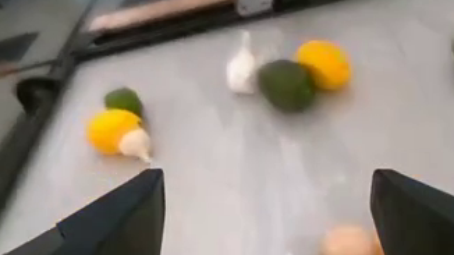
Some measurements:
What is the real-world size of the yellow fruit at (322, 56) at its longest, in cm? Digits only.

6.2

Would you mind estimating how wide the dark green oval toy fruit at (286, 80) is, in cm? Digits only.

5.8

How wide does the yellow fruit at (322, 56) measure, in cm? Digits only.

4.2

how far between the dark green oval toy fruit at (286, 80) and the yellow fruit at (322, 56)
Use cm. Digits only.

5.2

